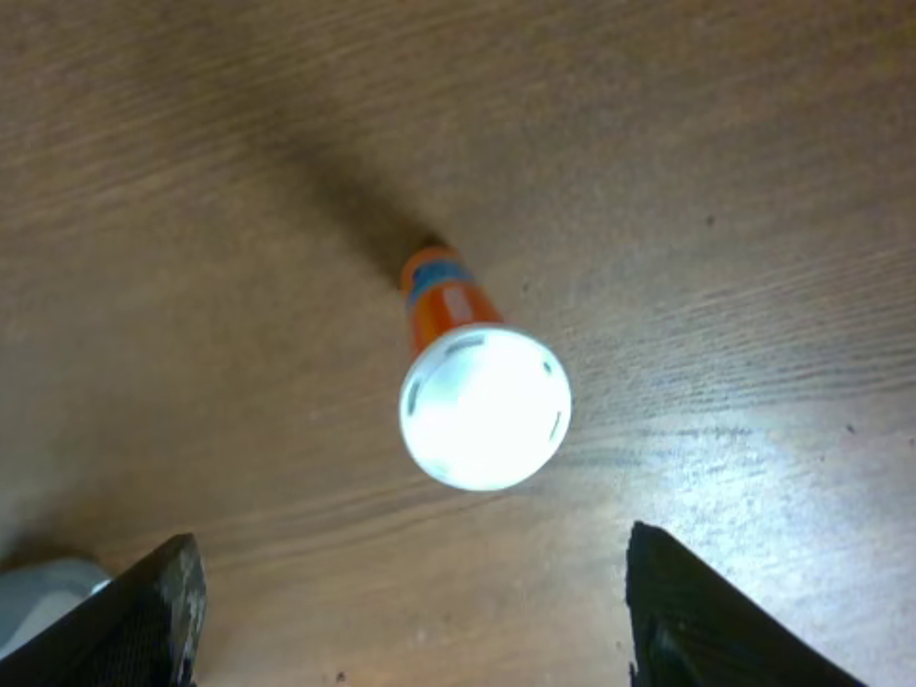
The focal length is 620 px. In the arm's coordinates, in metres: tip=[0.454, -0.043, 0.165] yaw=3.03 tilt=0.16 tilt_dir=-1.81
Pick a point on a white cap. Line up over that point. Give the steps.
White cap: pixel (483, 390)
Where the gripper would land: (385, 314)
Gap right in the image ≈ 0.019 m
Gap up in the image ≈ 0.017 m (measured parallel to the ground, though from here the point appears below the landing spot)
Image right, in the arm's axes = (cos(yaw), sin(yaw)) = (cos(3.03), sin(3.03)) = (-0.994, 0.111)
Image up, in the arm's axes = (-sin(yaw), cos(yaw)) = (-0.111, -0.994)
Move = gap right · image right + gap up · image up = 0.019 · (-0.994, 0.111) + 0.017 · (-0.111, -0.994) = (-0.021, -0.015) m
Target = tip + move = (0.454, -0.043) + (-0.021, -0.015) = (0.433, -0.058) m
Distance to move = √((-0.021)² + (-0.015)²) = 0.026 m
Already lined up (within 0.02 m)? 0.026 ≥ 0.02, so no
